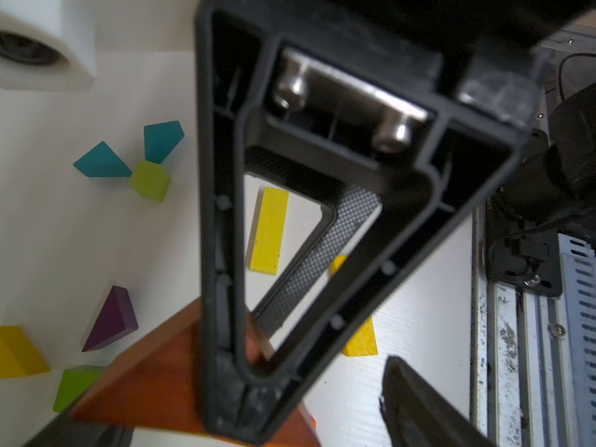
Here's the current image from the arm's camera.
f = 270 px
Q: What's the distance between the gripper's fingertips and the yellow bar near (358, 350) (cm)?
A: 20.0 cm
Q: What's the distance between the gripper's fingertips and the green cube near (149, 179) (cm)?
A: 25.6 cm
